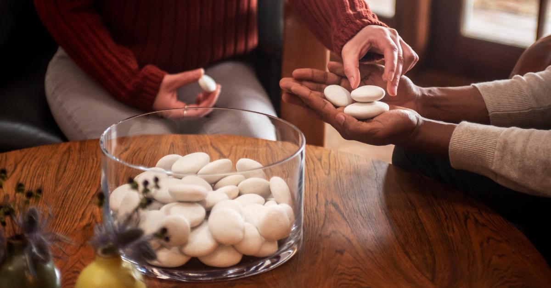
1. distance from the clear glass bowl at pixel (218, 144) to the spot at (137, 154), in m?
Approximately 0.110 m
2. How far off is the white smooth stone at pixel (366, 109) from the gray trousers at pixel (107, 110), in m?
Approximately 0.524 m
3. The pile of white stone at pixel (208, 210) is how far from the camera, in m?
Approximately 0.911 m
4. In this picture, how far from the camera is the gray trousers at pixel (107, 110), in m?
Approximately 1.445 m
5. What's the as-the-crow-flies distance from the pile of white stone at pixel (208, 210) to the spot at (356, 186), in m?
Approximately 0.273 m
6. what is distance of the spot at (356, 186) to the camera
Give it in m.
Approximately 1.112 m
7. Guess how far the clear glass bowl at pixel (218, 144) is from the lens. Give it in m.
Approximately 1.094 m
